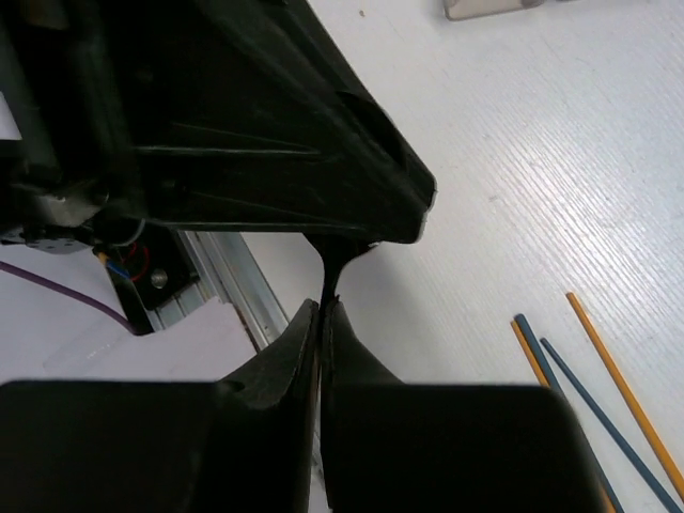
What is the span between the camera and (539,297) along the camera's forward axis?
313mm

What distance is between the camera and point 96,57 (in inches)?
3.55

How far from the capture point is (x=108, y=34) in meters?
0.088

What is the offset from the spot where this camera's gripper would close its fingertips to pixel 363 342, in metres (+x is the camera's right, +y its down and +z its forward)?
(0.025, 0.051, 0.209)

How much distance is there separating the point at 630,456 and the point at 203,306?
37.4 cm

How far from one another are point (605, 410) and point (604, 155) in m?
0.184

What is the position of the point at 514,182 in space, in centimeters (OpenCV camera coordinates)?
(13.2, -6.2, 32.0)

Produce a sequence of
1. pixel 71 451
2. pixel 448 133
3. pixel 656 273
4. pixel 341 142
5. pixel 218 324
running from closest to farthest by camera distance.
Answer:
pixel 71 451 < pixel 341 142 < pixel 656 273 < pixel 448 133 < pixel 218 324

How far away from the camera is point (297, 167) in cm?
11.0

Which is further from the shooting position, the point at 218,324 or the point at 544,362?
the point at 218,324

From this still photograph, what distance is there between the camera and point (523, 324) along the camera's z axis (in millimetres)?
314

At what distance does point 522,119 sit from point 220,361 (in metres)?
0.339

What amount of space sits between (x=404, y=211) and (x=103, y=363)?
0.461m

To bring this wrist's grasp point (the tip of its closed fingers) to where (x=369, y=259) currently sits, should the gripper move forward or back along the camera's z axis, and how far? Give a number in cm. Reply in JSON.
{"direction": "forward", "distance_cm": 20.9}

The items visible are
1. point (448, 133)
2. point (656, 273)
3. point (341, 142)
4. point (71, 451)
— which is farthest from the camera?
point (448, 133)

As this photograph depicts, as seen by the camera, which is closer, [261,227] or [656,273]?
[261,227]

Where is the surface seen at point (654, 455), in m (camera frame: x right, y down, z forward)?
(0.216, 0.133, 0.286)

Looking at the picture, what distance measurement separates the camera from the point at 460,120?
1.097 feet

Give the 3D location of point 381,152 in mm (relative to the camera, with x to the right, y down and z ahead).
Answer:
(10, -29, 109)

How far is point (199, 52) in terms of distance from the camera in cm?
9.7

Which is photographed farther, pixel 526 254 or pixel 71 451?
pixel 526 254

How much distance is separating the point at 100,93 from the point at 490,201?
28.7cm

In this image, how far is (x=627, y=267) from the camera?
0.294 m

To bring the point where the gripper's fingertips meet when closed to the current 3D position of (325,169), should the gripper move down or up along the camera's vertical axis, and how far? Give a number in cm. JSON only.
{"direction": "up", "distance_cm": 4.1}

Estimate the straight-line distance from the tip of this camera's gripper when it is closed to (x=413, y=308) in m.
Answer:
0.207

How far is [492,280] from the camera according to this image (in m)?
0.324

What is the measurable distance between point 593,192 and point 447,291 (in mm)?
128
